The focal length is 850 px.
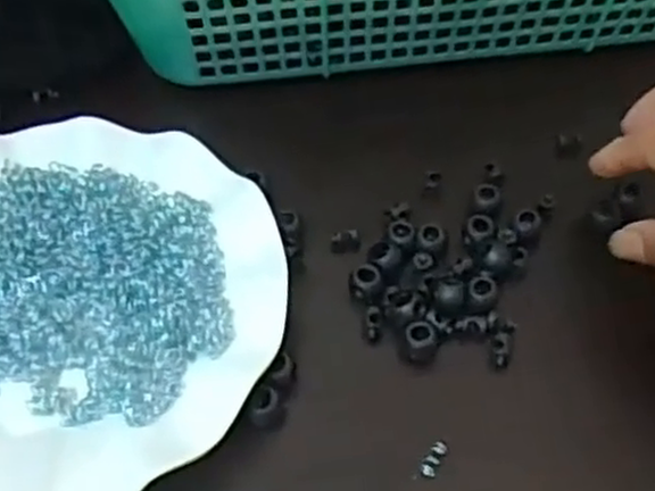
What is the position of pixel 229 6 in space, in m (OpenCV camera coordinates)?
(-0.045, -0.109, 0.390)

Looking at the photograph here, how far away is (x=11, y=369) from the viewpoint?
1.140 feet

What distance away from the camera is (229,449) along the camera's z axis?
0.335 m

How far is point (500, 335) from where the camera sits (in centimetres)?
35.0

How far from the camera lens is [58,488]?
1.015 feet

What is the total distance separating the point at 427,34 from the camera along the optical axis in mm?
423

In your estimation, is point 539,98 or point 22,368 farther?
point 539,98

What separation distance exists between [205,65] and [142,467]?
205 mm

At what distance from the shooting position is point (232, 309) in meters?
0.353

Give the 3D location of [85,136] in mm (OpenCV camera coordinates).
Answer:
(-113, -51, 402)

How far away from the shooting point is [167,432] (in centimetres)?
32.1

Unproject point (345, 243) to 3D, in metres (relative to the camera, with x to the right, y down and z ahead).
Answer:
(0.008, -0.001, 0.389)

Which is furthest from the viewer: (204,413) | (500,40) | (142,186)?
(500,40)

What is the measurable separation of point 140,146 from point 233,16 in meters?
0.074

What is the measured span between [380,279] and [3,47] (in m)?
0.232

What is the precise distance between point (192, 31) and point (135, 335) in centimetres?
14.8

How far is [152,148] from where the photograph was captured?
0.400 m

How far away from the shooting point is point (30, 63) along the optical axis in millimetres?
442

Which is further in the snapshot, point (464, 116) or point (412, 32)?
point (464, 116)

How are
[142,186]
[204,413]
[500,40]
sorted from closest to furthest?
[204,413], [142,186], [500,40]

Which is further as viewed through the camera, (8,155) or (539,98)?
(539,98)

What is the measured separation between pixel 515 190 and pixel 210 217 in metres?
0.188

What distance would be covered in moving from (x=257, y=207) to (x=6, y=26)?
0.175m
